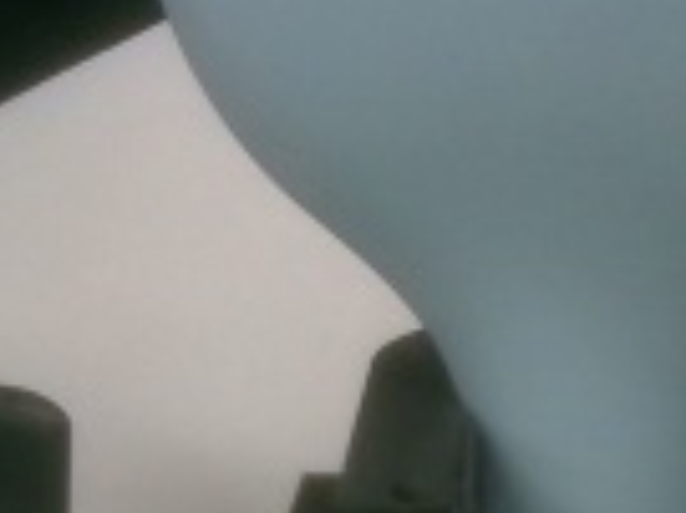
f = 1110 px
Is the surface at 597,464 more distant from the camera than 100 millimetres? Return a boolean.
false
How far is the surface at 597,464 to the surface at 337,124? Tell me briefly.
Just about 31 millimetres.
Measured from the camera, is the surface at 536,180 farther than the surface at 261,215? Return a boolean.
false
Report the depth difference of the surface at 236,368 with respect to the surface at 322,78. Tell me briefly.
219 millimetres.
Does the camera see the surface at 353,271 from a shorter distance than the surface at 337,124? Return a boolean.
false
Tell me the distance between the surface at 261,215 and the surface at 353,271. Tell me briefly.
Estimated: 51 millimetres.
